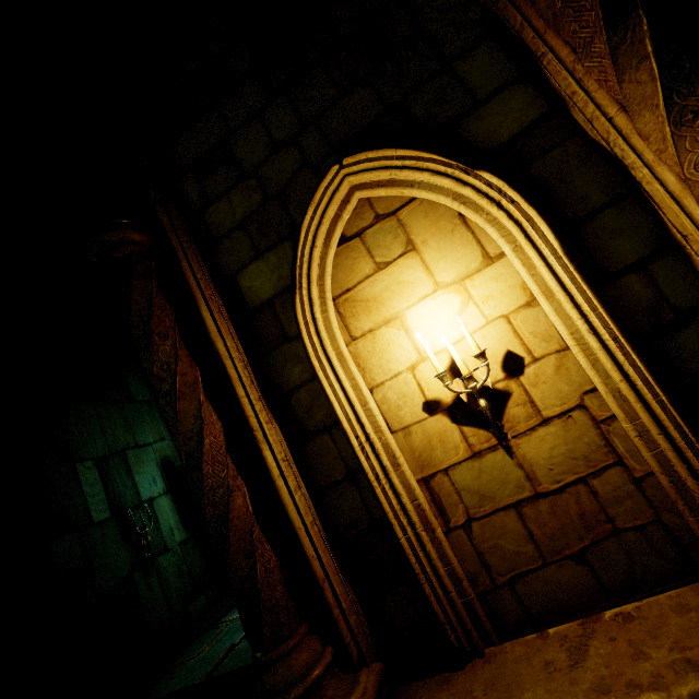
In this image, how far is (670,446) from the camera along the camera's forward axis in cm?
228

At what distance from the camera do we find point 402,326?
309 cm

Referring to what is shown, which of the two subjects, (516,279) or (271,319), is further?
(271,319)

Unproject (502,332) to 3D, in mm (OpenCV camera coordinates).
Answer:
(1243, -137, 2832)

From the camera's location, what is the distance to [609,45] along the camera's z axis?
2.20m

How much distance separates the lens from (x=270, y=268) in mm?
3311

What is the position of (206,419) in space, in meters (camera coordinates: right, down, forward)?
(-1.25, 0.62, 3.06)

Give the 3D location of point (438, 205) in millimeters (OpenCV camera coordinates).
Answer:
(781, -1260, 3066)

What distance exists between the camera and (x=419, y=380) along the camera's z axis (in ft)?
9.89

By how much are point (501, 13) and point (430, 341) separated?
104 inches

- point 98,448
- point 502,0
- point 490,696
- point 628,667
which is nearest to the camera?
point 628,667

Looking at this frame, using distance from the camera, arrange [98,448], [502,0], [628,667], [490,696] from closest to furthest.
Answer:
[628,667] < [490,696] < [502,0] < [98,448]

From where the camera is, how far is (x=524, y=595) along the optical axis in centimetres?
267

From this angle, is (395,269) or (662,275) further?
(395,269)

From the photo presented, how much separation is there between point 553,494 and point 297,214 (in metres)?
3.17

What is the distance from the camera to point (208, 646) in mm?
5758

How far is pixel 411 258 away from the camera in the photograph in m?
3.11

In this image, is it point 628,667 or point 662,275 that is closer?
point 628,667

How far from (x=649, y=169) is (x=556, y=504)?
2.44m

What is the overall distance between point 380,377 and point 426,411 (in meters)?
0.49

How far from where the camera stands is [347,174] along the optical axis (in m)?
3.14

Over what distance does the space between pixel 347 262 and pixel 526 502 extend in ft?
8.23

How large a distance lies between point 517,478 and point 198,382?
2817 mm
